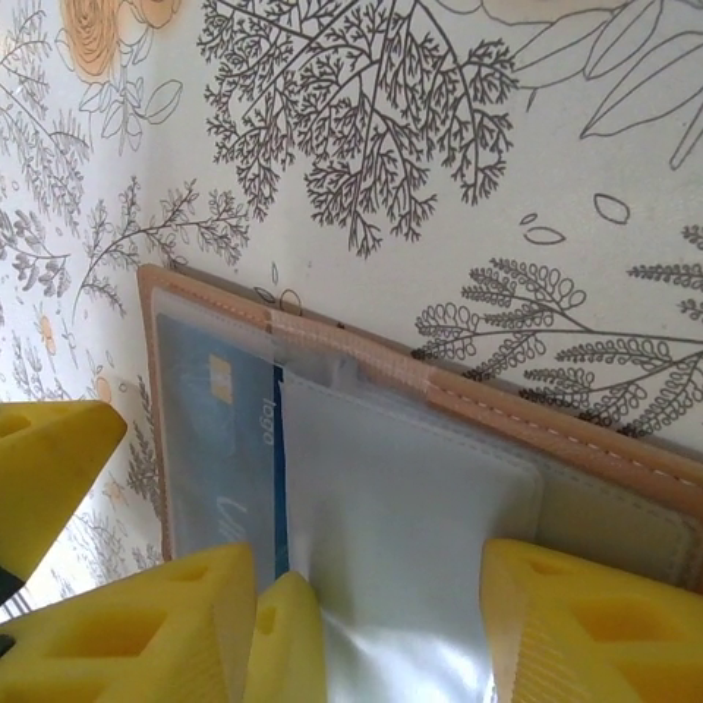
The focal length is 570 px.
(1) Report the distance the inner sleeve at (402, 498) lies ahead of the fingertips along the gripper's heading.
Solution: about 18 mm
